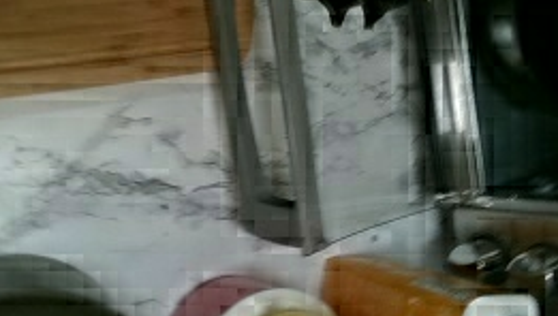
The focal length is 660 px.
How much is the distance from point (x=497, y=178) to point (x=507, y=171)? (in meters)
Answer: 0.015 m.
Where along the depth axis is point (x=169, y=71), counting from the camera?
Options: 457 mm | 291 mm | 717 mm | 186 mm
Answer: 457 mm
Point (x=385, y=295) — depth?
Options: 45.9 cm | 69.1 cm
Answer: 45.9 cm
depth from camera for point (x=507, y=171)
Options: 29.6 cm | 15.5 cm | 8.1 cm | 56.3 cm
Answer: 56.3 cm
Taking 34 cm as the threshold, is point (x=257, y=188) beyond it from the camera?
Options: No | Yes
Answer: Yes
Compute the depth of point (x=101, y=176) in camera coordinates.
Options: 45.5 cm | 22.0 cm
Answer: 45.5 cm
